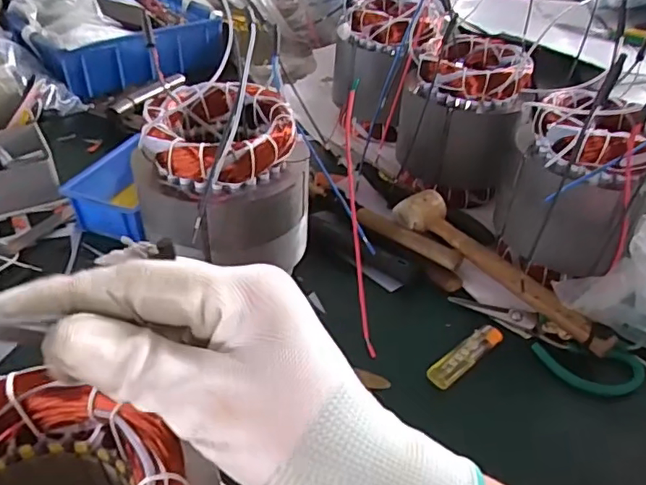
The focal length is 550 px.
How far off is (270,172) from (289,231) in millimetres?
59

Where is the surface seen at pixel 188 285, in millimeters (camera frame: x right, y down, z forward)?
(-46, 15, 194)

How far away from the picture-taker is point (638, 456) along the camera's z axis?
49.2 centimetres

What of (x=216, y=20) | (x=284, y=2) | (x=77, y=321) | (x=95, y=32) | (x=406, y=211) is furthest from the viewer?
(x=284, y=2)

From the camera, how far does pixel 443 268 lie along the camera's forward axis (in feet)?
1.938

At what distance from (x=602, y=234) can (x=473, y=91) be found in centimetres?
22.3

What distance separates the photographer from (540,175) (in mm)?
533

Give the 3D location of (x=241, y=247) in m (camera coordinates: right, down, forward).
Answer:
(-0.073, 0.005, 0.503)

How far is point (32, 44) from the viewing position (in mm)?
883

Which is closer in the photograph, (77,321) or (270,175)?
(77,321)

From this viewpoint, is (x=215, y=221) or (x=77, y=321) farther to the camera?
(x=215, y=221)

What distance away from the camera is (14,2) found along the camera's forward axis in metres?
0.906

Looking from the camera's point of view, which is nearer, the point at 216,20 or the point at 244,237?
the point at 244,237

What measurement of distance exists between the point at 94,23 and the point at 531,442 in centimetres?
87.4

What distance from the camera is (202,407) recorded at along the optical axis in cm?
18.5

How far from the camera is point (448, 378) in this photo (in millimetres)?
489

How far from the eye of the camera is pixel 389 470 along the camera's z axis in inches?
7.60

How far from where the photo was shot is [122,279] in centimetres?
19.1

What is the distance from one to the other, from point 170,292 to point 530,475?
0.489m

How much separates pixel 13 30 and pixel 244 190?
69.4 cm

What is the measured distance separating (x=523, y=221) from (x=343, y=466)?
1.420ft

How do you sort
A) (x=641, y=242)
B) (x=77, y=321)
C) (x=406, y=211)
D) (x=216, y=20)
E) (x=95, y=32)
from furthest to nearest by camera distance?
1. (x=216, y=20)
2. (x=95, y=32)
3. (x=406, y=211)
4. (x=641, y=242)
5. (x=77, y=321)

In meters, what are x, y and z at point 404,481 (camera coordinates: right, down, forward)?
(0.029, 0.084, 0.194)
